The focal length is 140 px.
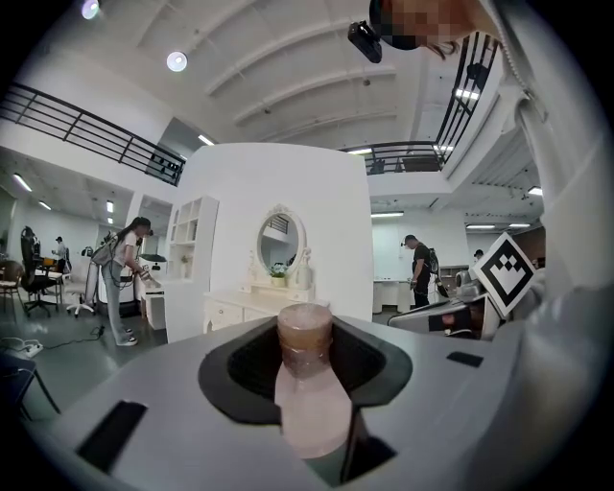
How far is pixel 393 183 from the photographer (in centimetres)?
239.0

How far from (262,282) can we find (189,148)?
627.9cm

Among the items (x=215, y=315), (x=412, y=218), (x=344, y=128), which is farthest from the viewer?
(x=344, y=128)

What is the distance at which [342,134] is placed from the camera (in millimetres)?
4501

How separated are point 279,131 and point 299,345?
643.8 centimetres

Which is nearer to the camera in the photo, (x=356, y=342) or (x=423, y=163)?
(x=356, y=342)

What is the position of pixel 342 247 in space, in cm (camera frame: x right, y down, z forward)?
(29.3, 1.7, 113.1)

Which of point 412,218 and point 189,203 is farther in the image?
point 412,218

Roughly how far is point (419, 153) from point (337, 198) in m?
3.222

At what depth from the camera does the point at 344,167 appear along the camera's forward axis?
121.8cm

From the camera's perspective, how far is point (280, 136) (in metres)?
4.679

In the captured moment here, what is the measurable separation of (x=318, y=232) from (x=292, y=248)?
0.896ft

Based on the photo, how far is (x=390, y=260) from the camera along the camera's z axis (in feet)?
10.703

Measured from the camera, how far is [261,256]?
54.84 inches

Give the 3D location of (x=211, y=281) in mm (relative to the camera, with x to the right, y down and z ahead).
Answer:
(-1218, 465, 1669)

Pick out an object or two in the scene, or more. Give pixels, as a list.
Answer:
- small pale-pink bottle [309, 384]

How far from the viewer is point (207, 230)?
5.506 feet

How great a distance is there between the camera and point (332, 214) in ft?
3.929
